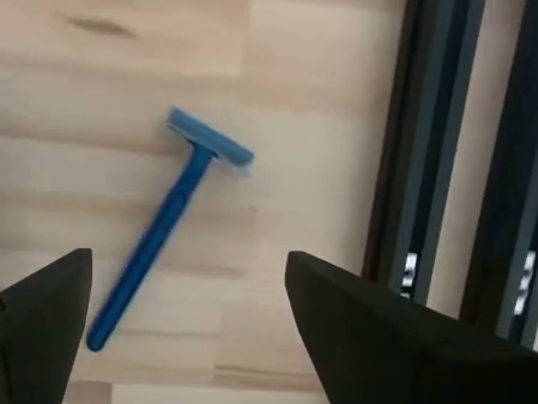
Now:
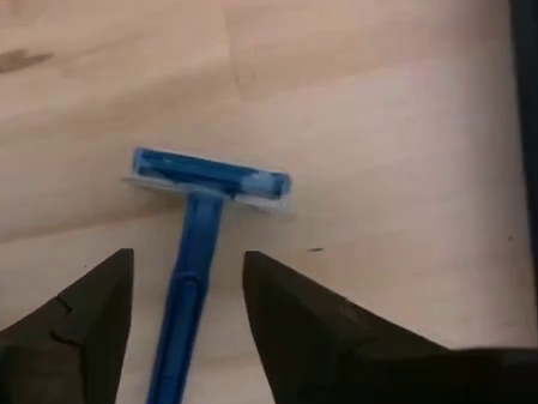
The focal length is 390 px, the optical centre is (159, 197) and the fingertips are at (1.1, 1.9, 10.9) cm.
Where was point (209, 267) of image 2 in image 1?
[192, 192]
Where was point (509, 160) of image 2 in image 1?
[368, 184]
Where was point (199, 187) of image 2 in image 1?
[202, 142]
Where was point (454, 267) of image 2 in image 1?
[324, 232]
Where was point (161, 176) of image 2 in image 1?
[180, 128]
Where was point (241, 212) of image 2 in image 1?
[217, 169]
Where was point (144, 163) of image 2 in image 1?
[172, 117]
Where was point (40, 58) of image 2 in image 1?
[124, 30]
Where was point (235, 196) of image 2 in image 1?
[219, 156]
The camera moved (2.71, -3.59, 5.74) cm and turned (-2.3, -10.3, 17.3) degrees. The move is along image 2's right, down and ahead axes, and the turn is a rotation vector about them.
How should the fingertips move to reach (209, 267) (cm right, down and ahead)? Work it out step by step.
Match in image 1: (192, 192)
Lens distortion: small
Without the rotation = (192, 192) rotated by (2.3, 10.3, -17.3) degrees = (258, 155)
Shift in y = 155 - 267 = -112 px
Pixels from centre = 155 - 197 = -42 px
Depth = (focal length · move down - pixels from centre · move ahead) / shift = (390 · (-3.59) - (-42) · 5.74) / (-112) = (-1400.1 - (-241.08)) / (-112) = -1159.02 / (-112) = 10.3 cm
Right of the camera = (x - centre x) · depth / focal length = (209 - 159) · 10.3 / 390 = 1.3 cm
Down from the camera = (y - centre y) · depth / focal length = (267 - 197) · 10.3 / 390 = 1.8 cm
Offset = (right, down, depth) - fingertips = (1.3, 1.8, 10.3) - (1.1, 1.9, 10.9) = (0.2, -0.1, -0.6) cm
Is that point where the fingertips would close? yes
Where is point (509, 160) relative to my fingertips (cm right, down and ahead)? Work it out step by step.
Match in image 1: (368, 184)
Lens distortion: small
Without the rotation = (368, 184) rotated by (2.3, 10.3, -17.3) degrees = (451, 85)
Shift in y = 85 - 160 = -75 px
Pixels from centre = 85 - 197 = -112 px
Depth = (focal length · move down - pixels from centre · move ahead) / shift = (390 · (-3.59) - (-112) · 5.74) / (-75) = (-1400.1 - (-642.88)) / (-75) = -757.22 / (-75) = 10.1 cm
Right of the camera = (x - centre x) · depth / focal length = (509 - 159) · 10.1 / 390 = 9.1 cm
Down from the camera = (y - centre y) · depth / focal length = (160 - 197) · 10.1 / 390 = -1.0 cm
Offset = (right, down, depth) - fingertips = (9.1, -1.0, 10.1) - (1.1, 1.9, 10.9) = (8.0, -2.9, -0.8) cm
Is that point where the fingertips would close? no
